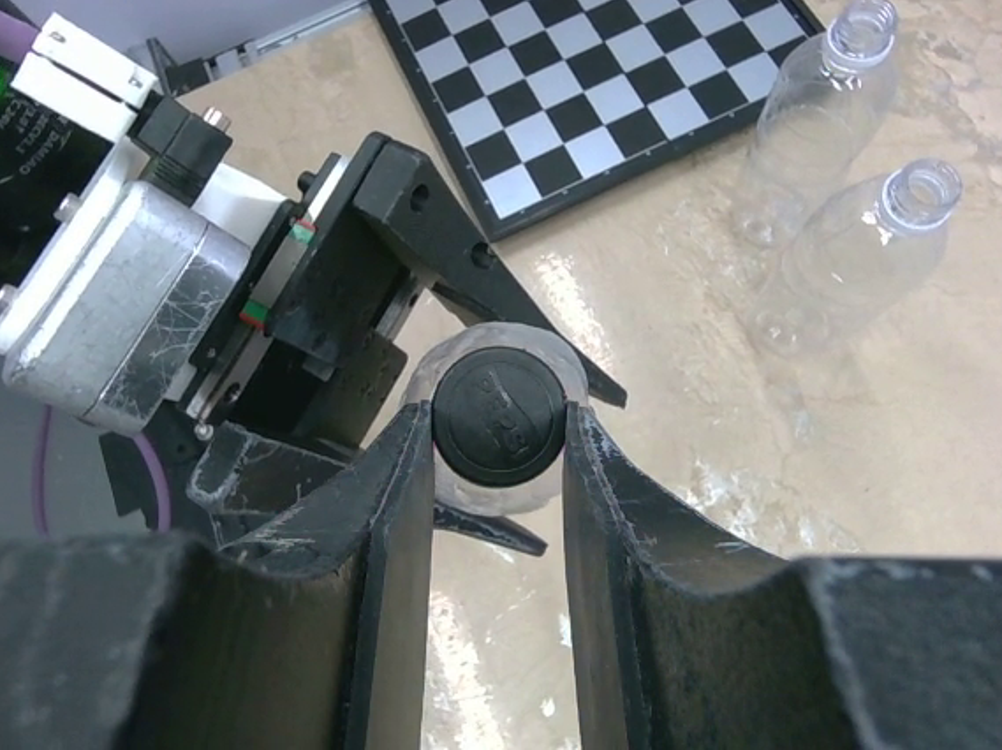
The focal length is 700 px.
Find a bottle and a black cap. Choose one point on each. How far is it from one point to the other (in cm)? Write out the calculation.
Bottle: at (874, 240), depth ≈ 33.1 cm
Black cap: at (499, 416), depth ≈ 14.4 cm
Difference in the image plane ≈ 18.9 cm
Depth difference = 33.1 - 14.4 = 18.7 cm
Total distance = √(difference in the image plane² + depth difference²) = √(18.9² + 18.7²) = 26.6 cm
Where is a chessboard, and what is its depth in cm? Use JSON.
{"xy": [576, 44], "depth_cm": 56.6}
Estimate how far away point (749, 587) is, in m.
0.042
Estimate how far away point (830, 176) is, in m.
0.422
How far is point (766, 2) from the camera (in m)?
0.558
